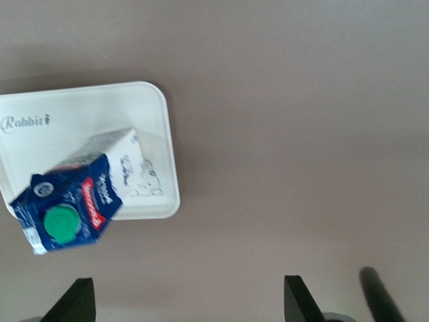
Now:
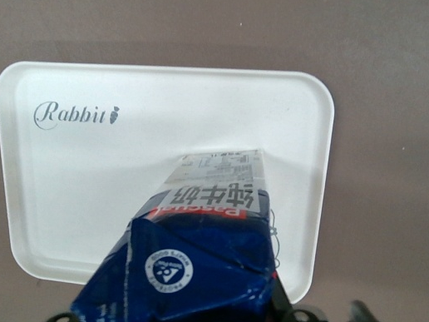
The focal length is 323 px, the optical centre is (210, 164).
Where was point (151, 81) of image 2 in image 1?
[63, 97]
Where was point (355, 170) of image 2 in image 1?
[190, 132]
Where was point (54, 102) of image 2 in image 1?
[10, 116]
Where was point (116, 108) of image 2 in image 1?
[47, 115]
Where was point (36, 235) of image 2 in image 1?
hidden
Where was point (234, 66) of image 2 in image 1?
[108, 81]
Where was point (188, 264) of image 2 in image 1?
[52, 187]
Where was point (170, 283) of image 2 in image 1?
[44, 194]
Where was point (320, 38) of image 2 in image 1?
[151, 59]
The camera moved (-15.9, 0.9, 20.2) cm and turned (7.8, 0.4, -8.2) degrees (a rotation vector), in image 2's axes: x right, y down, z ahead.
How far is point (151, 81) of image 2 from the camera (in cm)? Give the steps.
In image 1: (63, 97)
Lens distortion: small
Corrected for the turn = (63, 97) rotated by (-7.8, -0.4, 8.2) degrees = (71, 122)
Disparity in x = 71 - 151 = -80 px
Pixels from centre = 71 - 210 = -139 px
Depth = (focal length * move right - pixels from centre * move ahead) / disparity = (323 * (-15.9) - (-139) * 20.2) / (-80) = (-5135.7 - (-2807.8)) / (-80) = -2327.9 / (-80) = 29.1 cm
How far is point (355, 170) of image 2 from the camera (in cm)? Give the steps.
In image 1: (190, 132)
Lens distortion: small
Corrected for the turn = (190, 132) rotated by (-7.8, -0.4, 8.2) degrees = (189, 173)
Disparity in x = 189 - 355 = -166 px
Pixels from centre = 189 - 210 = -21 px
Depth = (focal length * move right - pixels from centre * move ahead) / disparity = (323 * (-15.9) - (-21) * 20.2) / (-166) = (-5135.7 - (-424.2)) / (-166) = -4711.5 / (-166) = 28.4 cm
